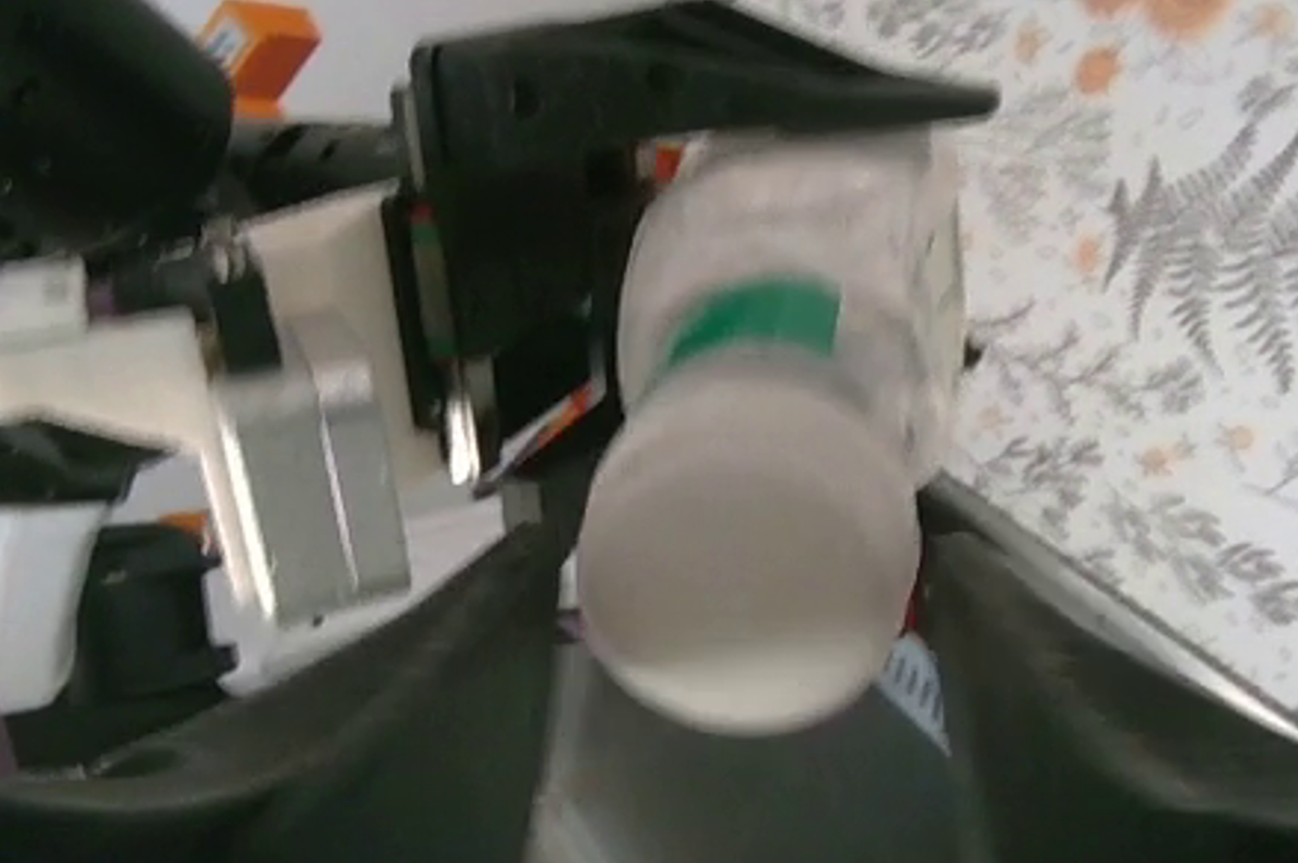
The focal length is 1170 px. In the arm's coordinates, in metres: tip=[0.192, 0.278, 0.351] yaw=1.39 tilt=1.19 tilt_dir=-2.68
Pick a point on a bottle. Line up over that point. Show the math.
Bottle: at (793, 270)
Where the gripper would land: (743, 546)
Offset right in the picture ≈ -0.026 m, ignoring height (the point only appears right of the landing spot because of the viewpoint)
Offset up in the picture ≈ 0.038 m
Picture right, in the arm's axes = (cos(yaw), sin(yaw)) = (cos(1.39), sin(1.39)) = (0.180, 0.984)
Picture up, in the arm's axes = (-sin(yaw), cos(yaw)) = (-0.984, 0.180)
Move = offset right × picture right + offset up × picture up = -0.026 × (0.180, 0.984) + 0.038 × (-0.984, 0.180) = (-0.042, -0.019) m
Target = tip + move = (0.192, 0.278) + (-0.042, -0.019) = (0.150, 0.259) m
Length of the move = √((-0.042)² + (-0.019)²) = 0.046 m
Lined up to begin with (within 0.02 m)? 0.046 ≥ 0.02, so no
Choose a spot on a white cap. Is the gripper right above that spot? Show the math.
White cap: at (746, 533)
Where the gripper would land: (743, 546)
Offset right in the picture ≈ 0.015 m
Offset up in the picture ≈ 0.005 m
Picture right, in the arm's axes = (cos(yaw), sin(yaw)) = (cos(1.39), sin(1.39)) = (0.180, 0.984)
Picture up, in the arm's axes = (-sin(yaw), cos(yaw)) = (-0.984, 0.180)
Move = offset right × picture right + offset up × picture up = 0.015 × (0.180, 0.984) + 0.005 × (-0.984, 0.180) = (-0.002, 0.016) m
Target = tip + move = (0.192, 0.278) + (-0.002, 0.016) = (0.190, 0.294) m
Length of the move = √((-0.002)² + 0.016²) = 0.016 m
Lined up (within 0.02 m)? 0.016 < 0.02, so yes
